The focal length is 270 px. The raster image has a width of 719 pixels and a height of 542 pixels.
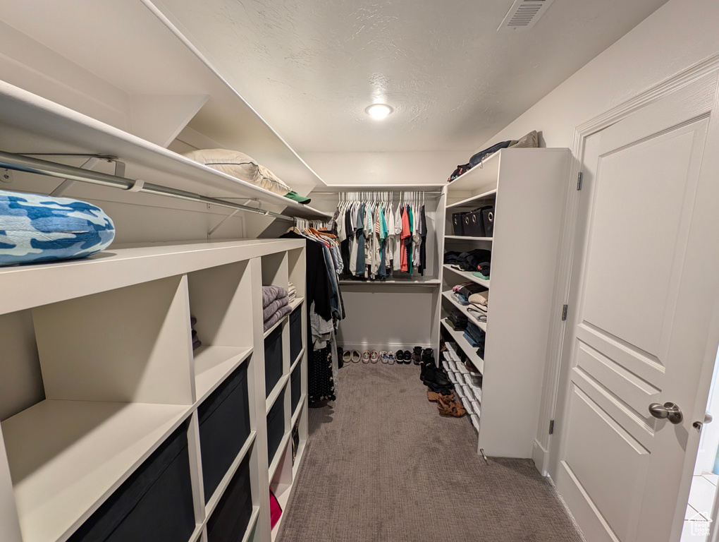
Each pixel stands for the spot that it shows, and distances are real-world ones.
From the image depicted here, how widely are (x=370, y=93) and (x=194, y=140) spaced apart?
110 cm

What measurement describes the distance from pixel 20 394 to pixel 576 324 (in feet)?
7.26

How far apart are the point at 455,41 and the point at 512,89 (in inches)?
26.3

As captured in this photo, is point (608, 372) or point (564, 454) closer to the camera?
point (608, 372)

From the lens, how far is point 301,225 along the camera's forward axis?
269cm

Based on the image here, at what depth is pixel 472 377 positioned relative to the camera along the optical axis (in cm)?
216

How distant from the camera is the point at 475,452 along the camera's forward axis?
6.31 feet

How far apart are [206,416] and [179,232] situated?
2.77 feet

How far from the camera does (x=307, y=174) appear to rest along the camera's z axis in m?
2.19

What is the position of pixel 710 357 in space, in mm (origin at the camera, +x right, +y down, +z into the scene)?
(1147, 283, 895)

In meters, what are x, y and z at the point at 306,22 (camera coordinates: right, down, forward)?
(-0.23, -1.07, 1.17)

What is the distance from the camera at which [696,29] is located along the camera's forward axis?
3.21 ft

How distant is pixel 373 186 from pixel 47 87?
94.4 inches

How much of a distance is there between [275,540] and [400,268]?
2304 mm

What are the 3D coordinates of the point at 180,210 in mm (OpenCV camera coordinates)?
(-821, -277, 1257)

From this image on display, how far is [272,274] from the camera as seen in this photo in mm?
1510

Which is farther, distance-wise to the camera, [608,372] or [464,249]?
[464,249]

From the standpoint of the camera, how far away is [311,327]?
2.00 meters

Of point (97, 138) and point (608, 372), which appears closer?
point (97, 138)

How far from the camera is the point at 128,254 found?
0.59 meters

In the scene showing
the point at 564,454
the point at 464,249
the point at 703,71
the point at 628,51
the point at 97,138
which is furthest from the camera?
the point at 464,249

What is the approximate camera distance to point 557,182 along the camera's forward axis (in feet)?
5.22

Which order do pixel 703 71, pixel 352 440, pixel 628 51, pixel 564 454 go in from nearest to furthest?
pixel 703 71 < pixel 628 51 < pixel 564 454 < pixel 352 440
